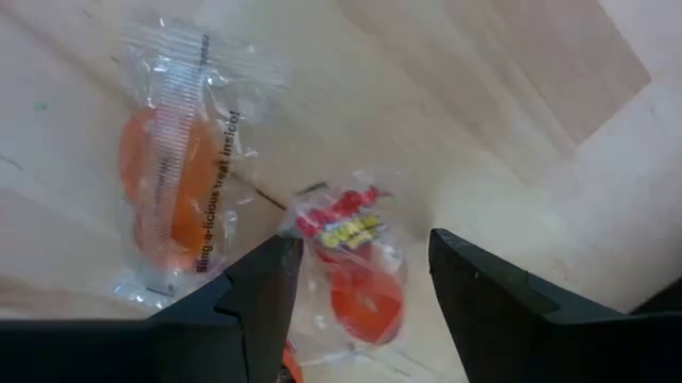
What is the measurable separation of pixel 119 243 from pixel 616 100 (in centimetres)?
14.8

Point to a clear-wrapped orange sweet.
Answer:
(172, 185)

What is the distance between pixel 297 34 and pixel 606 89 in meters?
0.085

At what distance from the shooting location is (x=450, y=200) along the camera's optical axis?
10.6 cm

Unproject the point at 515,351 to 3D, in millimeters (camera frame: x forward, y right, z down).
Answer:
(64, 33, 30)

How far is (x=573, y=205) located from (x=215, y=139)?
0.365 ft

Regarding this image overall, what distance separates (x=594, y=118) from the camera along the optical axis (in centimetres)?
9.8

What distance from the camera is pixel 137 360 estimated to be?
0.116ft

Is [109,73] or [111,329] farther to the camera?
[109,73]

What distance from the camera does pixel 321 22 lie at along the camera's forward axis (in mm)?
80

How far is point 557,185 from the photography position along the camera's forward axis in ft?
0.350

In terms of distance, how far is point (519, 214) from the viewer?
11.0 cm

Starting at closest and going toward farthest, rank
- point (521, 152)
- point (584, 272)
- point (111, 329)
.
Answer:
point (111, 329), point (521, 152), point (584, 272)

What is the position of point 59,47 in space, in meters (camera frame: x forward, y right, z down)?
(0.078, -0.064, -0.033)

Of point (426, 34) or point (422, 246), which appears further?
point (422, 246)

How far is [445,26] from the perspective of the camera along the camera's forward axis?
83 millimetres

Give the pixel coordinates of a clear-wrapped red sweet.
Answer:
[357, 269]

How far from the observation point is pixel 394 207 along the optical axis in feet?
0.344

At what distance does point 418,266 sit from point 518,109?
57mm
